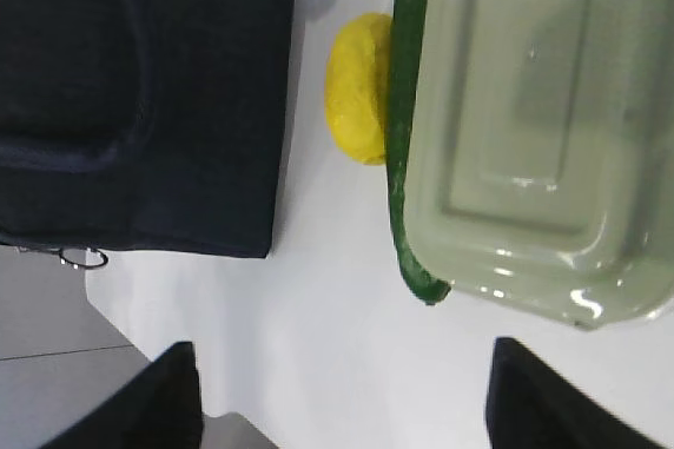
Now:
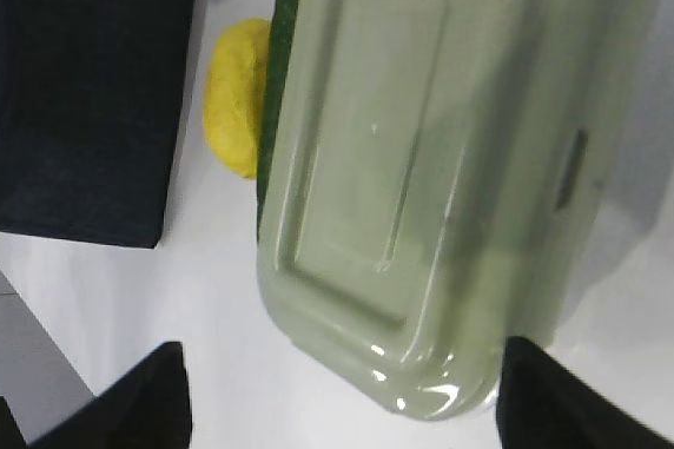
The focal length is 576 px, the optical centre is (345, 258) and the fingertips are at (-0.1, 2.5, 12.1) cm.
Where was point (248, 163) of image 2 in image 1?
[371, 146]
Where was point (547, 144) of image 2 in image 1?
out of view
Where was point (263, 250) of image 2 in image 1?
[411, 204]
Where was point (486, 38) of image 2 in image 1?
out of view
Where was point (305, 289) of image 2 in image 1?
[464, 226]
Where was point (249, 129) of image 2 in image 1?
[372, 111]
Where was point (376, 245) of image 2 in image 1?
[543, 164]
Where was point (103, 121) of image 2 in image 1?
[222, 135]
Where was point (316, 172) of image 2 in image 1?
[466, 116]
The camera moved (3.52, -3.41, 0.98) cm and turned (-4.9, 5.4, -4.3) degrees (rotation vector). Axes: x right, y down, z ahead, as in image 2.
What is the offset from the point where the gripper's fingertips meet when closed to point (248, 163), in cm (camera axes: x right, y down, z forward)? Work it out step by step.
Same point in image 1: (371, 146)
Lens distortion: small
Without the rotation = (371, 146) rotated by (4.9, -5.4, 4.3) degrees = (327, 94)
Shift in x = 327 - 248 = 79 px
Pixels from centre = 327 - 345 = -18 px
Depth = (focal length × move right - pixels from centre × move ahead) / shift = (576 × 3.52 - (-18) × 0.98) / 79 = (2027.52 - (-17.64)) / 79 = 2045.16 / 79 = 25.9 cm
Right of the camera = (x - centre x) × depth / focal length = (248 - 345) × 25.9 / 576 = -4.4 cm
Down from the camera = (y - centre y) × depth / focal length = (163 - 258) × 25.9 / 576 = -4.3 cm
From the fingertips = (right, down, depth) - fingertips = (-4.4, -4.3, 25.9) - (-0.1, 2.5, 12.1) = (-4.3, -6.8, 13.8) cm
Is that point where the fingertips would close? no
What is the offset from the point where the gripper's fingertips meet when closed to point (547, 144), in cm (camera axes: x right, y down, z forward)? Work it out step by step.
Same point in image 1: out of view, so can't triangulate
Estimated depth ≈ 12.8 cm
Right of the camera = (x - centre x) × depth / focal length = (547 - 345) × 12.8 / 576 = 4.5 cm
Down from the camera = (y - centre y) × depth / focal length = (144 - 258) × 12.8 / 576 = -2.5 cm
From the fingertips = (right, down, depth) - fingertips = (4.5, -2.5, 12.8) - (-0.1, 2.5, 12.1) = (4.6, -5.0, 0.7) cm
Is that point where the fingertips would close? no
